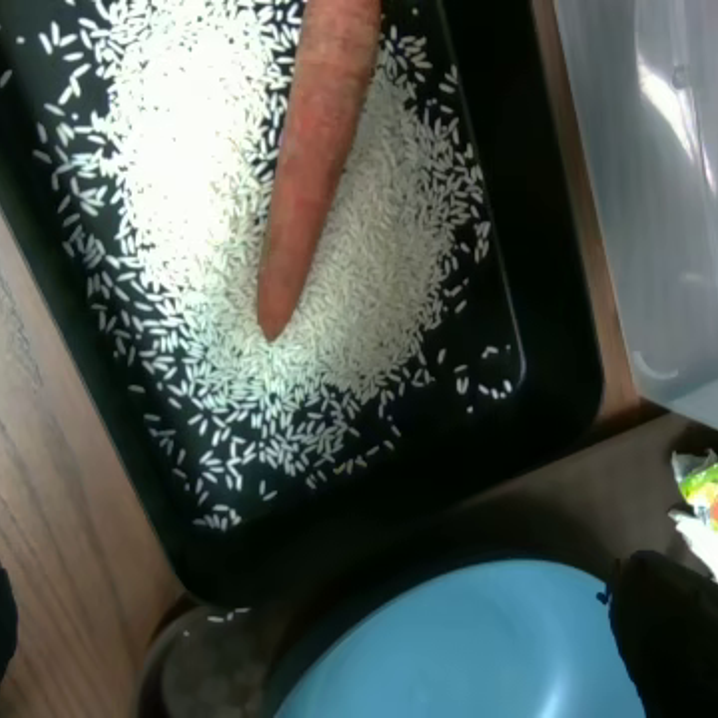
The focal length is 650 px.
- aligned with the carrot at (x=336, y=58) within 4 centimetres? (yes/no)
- no
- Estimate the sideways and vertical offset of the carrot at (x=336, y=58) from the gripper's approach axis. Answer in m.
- right 0.01 metres and up 0.07 metres
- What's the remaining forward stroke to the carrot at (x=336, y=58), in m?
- 0.17 metres
